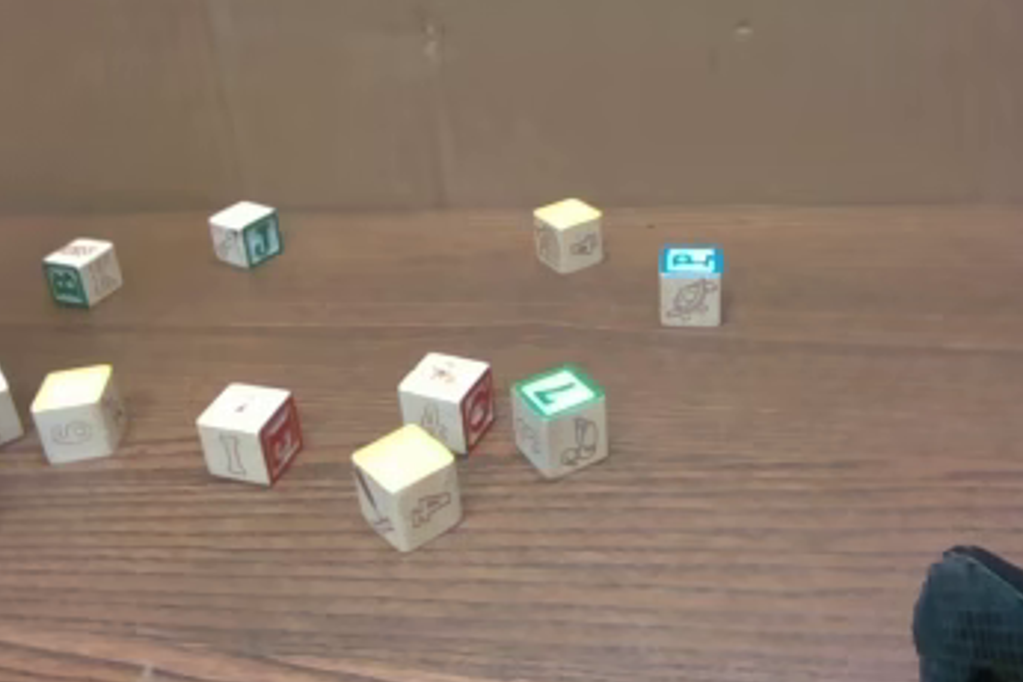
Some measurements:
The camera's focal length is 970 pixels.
Which way the pale cube at column 558, row 395 moves to reach the wooden cube at column 404, row 464, left or right in the image: left.
For the wooden cube at column 404, row 464 to get to the blue-faced cube at column 689, row 262, it must be dragged across the image to the right.
Toward the pale cube at column 558, row 395, the blue-faced cube at column 689, row 262 must move in the image in this vertical direction: down.
In image terms, the vertical direction the wooden cube at column 404, row 464 must move to reach the blue-faced cube at column 689, row 262 is up.
